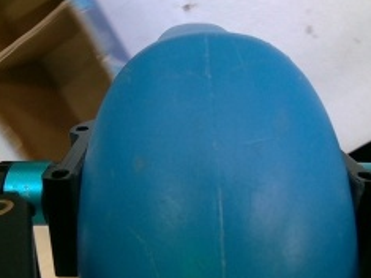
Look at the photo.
Euclidean distance the surface at 324,70 to the surface at 47,74:
33 centimetres
Euclidean distance the surface at 114,16 to the surface at 109,0:
2 centimetres
Euclidean distance the surface at 17,152 to the surface at 109,16:
21 centimetres
the surface at 324,70 depth (from camera):
42 centimetres
range to the surface at 40,6:
38 centimetres
the surface at 109,0 camera range:
38 centimetres
lens-to-surface at 109,16 distance:
39 centimetres
depth at the surface at 17,152:
25 centimetres
